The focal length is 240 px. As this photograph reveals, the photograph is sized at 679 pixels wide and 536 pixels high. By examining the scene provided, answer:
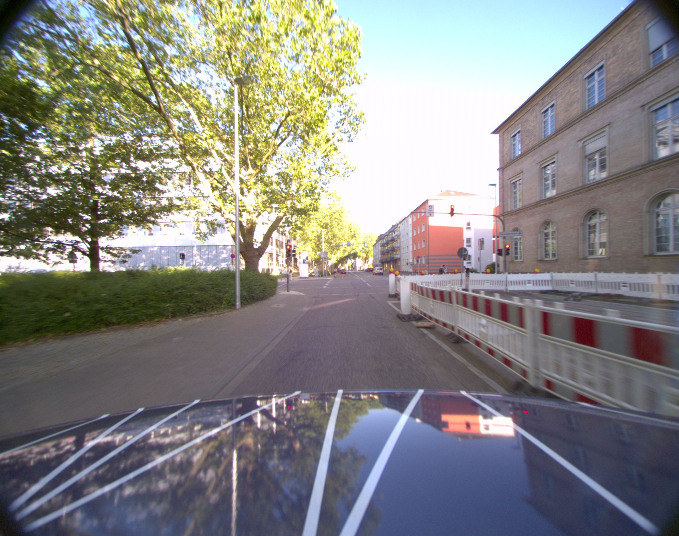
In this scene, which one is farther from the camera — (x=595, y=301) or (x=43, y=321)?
(x=595, y=301)

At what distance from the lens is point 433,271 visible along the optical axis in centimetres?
3787

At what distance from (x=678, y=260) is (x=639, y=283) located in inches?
103

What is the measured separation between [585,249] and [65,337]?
22414 mm

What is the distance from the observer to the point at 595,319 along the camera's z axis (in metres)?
7.29

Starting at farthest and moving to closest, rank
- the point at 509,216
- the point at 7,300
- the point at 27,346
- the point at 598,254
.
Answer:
the point at 509,216
the point at 598,254
the point at 7,300
the point at 27,346

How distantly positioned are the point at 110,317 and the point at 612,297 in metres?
17.5

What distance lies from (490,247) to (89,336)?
4379cm

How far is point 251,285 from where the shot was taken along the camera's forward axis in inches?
424

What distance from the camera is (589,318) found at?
7.52m

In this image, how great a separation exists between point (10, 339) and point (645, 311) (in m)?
18.0

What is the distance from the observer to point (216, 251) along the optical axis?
36.1 metres

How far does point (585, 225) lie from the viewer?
1390 cm

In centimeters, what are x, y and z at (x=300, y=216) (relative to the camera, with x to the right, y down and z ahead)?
(-232, -314, 1377)

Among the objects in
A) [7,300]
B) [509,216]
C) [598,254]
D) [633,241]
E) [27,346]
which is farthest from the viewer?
[509,216]

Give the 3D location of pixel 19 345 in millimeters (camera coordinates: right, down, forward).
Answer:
(-6597, 1543, 4897)

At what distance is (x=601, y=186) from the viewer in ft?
42.3

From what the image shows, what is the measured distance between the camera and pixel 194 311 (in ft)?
24.7

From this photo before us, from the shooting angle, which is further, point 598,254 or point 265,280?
point 598,254

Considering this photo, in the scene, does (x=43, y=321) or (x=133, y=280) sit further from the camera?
(x=133, y=280)

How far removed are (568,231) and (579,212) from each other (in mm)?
1224

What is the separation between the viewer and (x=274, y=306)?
1078cm

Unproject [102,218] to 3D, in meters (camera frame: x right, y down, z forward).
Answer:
(-16.42, -3.62, 16.42)
